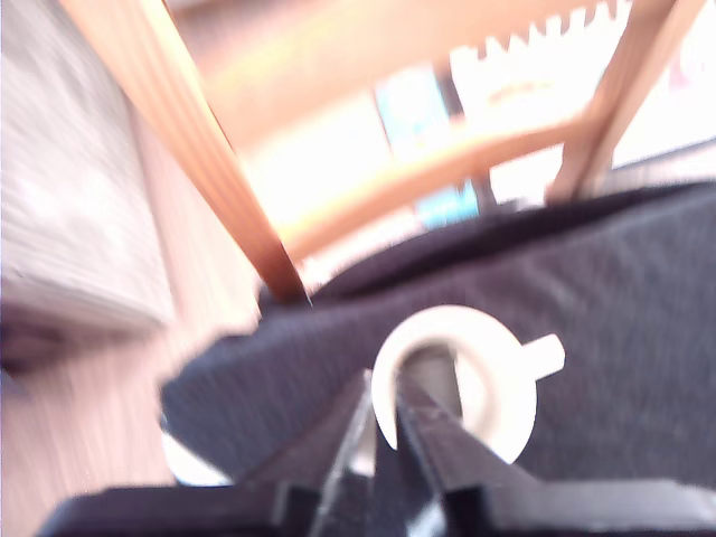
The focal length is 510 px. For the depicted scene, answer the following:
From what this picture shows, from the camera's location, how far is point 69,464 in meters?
0.990

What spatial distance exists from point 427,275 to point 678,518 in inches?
12.84

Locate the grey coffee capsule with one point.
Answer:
(433,367)

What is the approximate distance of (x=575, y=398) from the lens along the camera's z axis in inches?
13.38

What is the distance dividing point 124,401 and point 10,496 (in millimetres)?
279

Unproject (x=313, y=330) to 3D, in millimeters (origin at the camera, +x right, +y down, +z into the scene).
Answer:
(-33, 45, 352)

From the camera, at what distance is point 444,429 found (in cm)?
9.6

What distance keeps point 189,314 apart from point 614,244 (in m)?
0.879

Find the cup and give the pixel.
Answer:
(497, 421)

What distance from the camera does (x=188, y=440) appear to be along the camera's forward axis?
33.5cm

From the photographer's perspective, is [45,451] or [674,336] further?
[45,451]

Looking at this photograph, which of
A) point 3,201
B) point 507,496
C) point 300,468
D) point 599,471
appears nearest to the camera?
point 507,496

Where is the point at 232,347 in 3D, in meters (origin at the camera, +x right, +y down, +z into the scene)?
(-0.090, 0.057, 0.353)

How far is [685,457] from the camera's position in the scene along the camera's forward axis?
0.328 m

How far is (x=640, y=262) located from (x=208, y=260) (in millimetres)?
887

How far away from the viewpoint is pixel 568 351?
1.141ft

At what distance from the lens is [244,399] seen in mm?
342

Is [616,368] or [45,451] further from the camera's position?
[45,451]

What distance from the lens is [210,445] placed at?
33.5 cm
